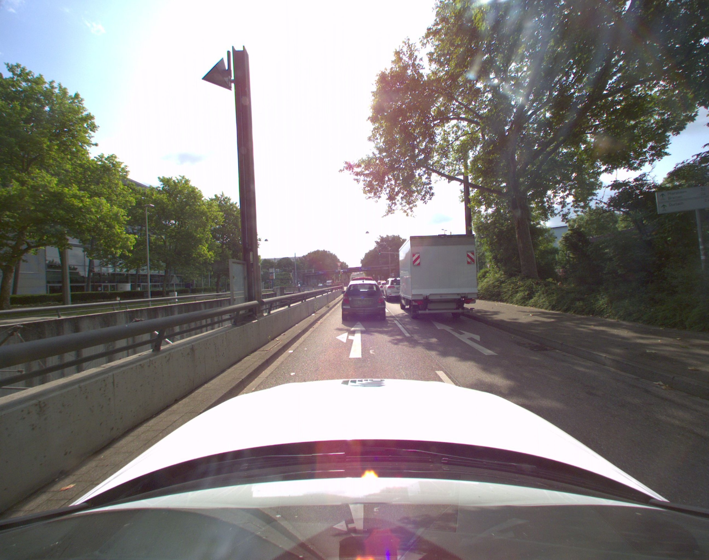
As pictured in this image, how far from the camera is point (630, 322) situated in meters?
7.16

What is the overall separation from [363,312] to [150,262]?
28152mm

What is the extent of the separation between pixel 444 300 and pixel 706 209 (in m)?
6.98

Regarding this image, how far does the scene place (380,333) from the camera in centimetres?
782

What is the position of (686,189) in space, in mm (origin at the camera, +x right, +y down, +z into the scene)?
(8174, -2205, 6621)

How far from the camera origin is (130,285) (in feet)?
166

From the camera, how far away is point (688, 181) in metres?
6.92

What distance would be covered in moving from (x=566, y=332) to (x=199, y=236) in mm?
34723

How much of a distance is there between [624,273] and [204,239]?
36.8 meters

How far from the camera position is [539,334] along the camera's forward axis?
6461 mm

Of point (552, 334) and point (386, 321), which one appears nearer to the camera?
point (552, 334)

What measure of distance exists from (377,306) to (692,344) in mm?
7668

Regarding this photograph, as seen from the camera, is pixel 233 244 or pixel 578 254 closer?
pixel 578 254

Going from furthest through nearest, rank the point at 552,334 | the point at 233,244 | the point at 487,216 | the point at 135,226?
the point at 233,244 → the point at 135,226 → the point at 487,216 → the point at 552,334

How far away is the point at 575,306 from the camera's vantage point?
917cm

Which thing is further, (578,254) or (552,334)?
(578,254)

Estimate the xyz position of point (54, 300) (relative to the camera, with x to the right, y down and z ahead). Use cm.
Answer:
(-3163, 222, 2752)

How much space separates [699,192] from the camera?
21.3 ft

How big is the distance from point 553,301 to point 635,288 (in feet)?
8.53

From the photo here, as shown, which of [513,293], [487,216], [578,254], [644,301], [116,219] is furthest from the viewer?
[116,219]

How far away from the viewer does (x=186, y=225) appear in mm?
32536

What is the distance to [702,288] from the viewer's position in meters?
5.98

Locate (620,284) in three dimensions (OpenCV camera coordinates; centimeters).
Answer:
(821, 20, 834)
